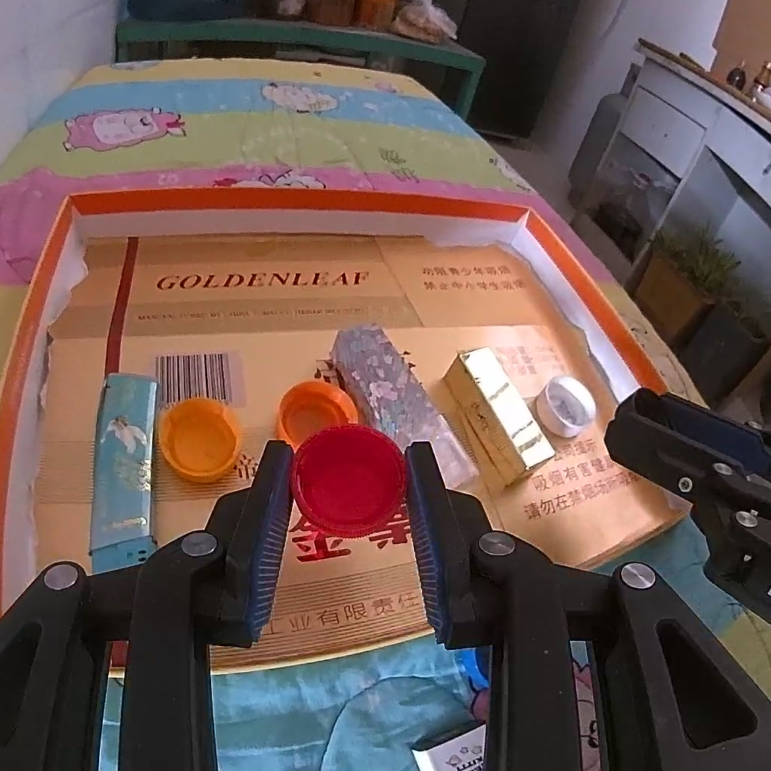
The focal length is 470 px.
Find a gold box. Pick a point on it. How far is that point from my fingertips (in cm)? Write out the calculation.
Where the fingertips would meet: pixel (351, 456), depth ≈ 13.1 cm
Gold box: pixel (497, 415), depth ≈ 18.7 cm
Ahead = object depth - fingertip depth = 18.7 - 13.1 = 5.6 cm
Right of the fingertips ≈ 6.1 cm
Down from the fingertips ≈ -0.1 cm
Straight-line distance = √(ahead² + right² + down²) = √(5.6² + 6.1² + (-0.1)²) = 8.3 cm
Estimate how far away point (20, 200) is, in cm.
25.4
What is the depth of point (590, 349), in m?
0.26
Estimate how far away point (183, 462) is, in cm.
15.6
